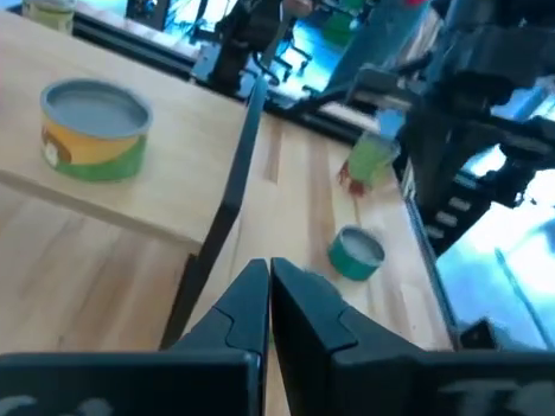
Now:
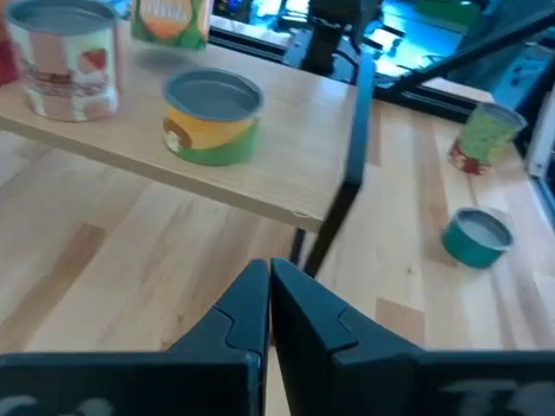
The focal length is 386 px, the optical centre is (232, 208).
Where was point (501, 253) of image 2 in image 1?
[375, 268]
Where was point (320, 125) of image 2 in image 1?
[212, 144]
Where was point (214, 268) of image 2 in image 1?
[102, 283]
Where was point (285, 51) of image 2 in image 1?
[193, 63]
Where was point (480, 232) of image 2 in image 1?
[360, 249]
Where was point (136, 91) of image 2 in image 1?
[17, 95]
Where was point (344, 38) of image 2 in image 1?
[256, 55]
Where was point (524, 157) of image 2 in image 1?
[400, 181]
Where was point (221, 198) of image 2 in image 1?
[101, 216]
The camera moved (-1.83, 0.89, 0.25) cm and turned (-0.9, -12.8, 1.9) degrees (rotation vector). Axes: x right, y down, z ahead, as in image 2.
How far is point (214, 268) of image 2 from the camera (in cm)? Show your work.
Same point in image 1: (102, 283)
Lens distortion: small
Without the rotation = (102, 283) rotated by (0.9, 12.8, -1.9) degrees = (195, 276)
Shift in x = 195 − 214 = -19 px
Pixels from centre = 195 − 232 = -37 px
Depth = (focal length × move right − pixels from centre × move ahead) ÷ shift = (386 × (-1.83) − (-37) × 0.25) ÷ (-19) = (-706.38 − (-9.25)) ÷ (-19) = -697.13 ÷ (-19) = 36.7 cm
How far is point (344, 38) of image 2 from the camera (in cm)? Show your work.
Same point in image 1: (256, 55)
Lens distortion: small
Without the rotation = (256, 55) rotated by (0.9, 12.8, -1.9) degrees = (340, 40)
Shift in x = 340 − 344 = -4 px, too small to triangulate
Depth ≈ 68.8 cm
